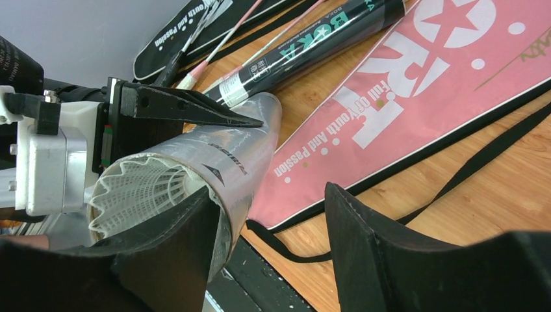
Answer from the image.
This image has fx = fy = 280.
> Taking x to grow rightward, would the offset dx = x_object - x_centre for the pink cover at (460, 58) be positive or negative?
positive
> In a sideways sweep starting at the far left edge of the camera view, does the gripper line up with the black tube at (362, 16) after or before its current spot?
after
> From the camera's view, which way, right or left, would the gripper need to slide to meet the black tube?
right
